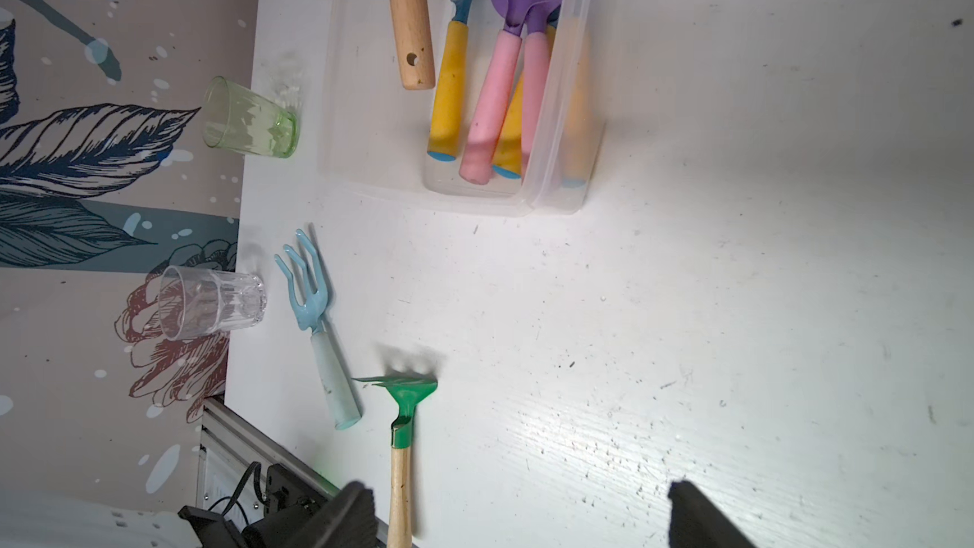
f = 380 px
Pointing the TCP at the pink handle at (489,113) means moving it in the image up.
Measured along the approach axis, the fingertips are short of the pink handle at (489,113) by 9.4 in.
Horizontally, the pink handle at (489,113) is offset from the gripper to the left.
